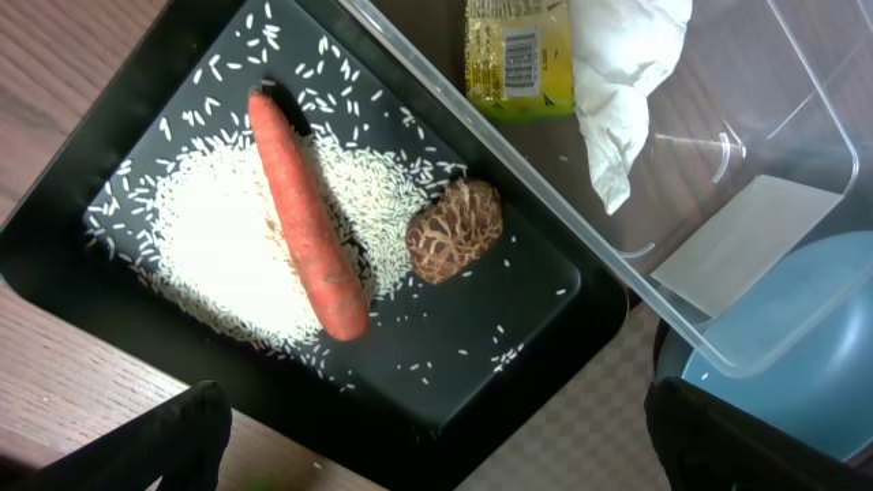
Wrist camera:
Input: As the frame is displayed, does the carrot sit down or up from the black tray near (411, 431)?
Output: Up.
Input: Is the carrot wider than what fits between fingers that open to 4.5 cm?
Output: No.
